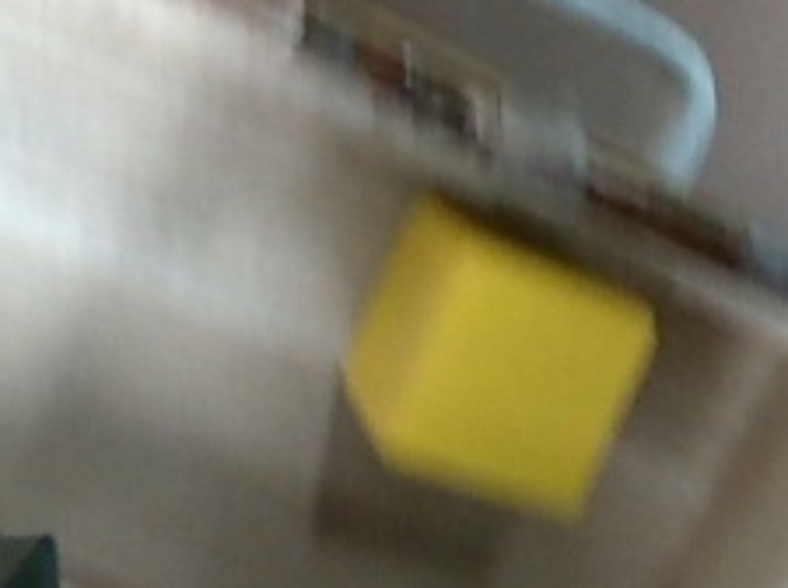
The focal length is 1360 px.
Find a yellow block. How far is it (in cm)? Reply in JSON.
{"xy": [499, 358], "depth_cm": 33.6}
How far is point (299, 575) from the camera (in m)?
0.368
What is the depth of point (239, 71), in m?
0.345
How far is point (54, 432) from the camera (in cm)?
34.2
